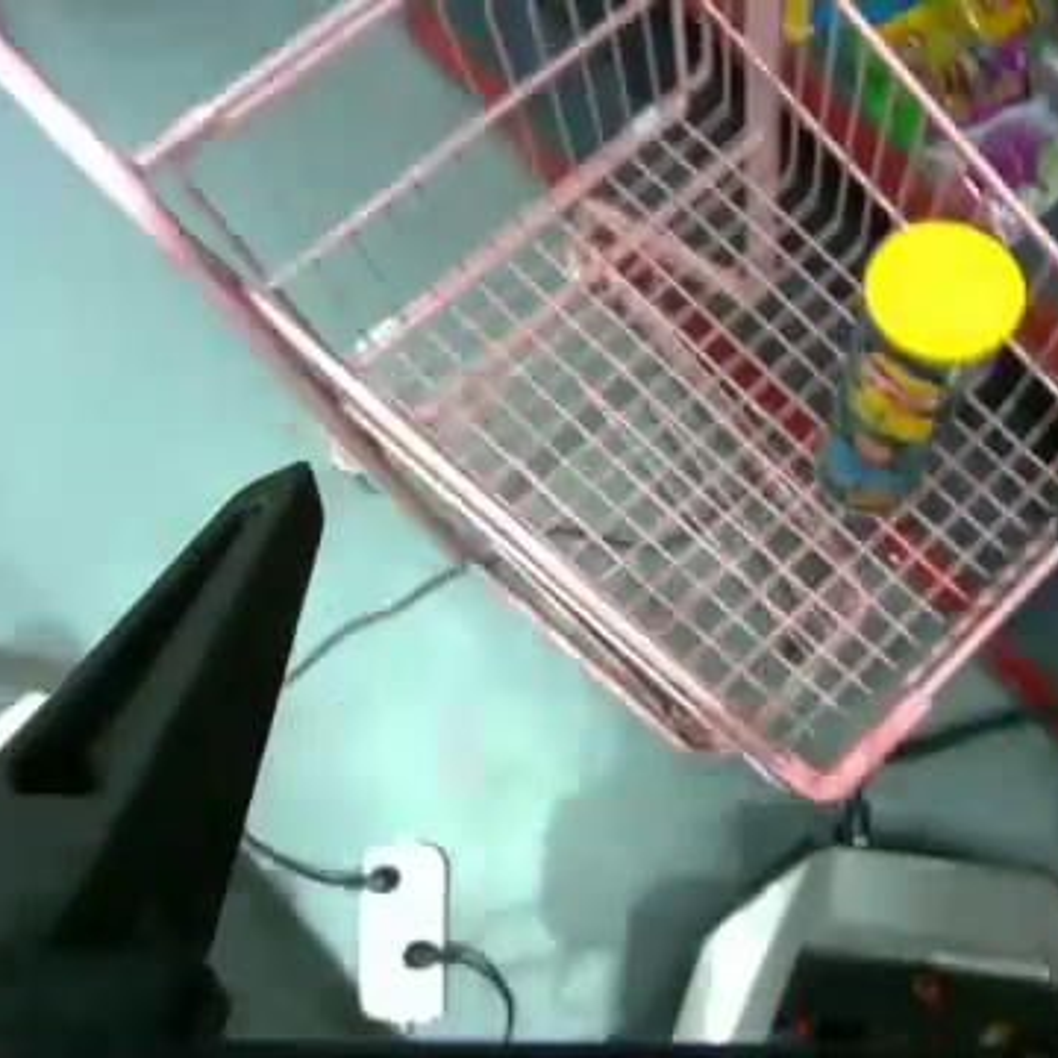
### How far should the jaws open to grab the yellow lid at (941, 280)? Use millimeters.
approximately 68 millimeters

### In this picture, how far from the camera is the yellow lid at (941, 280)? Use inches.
approximately 16.8 inches

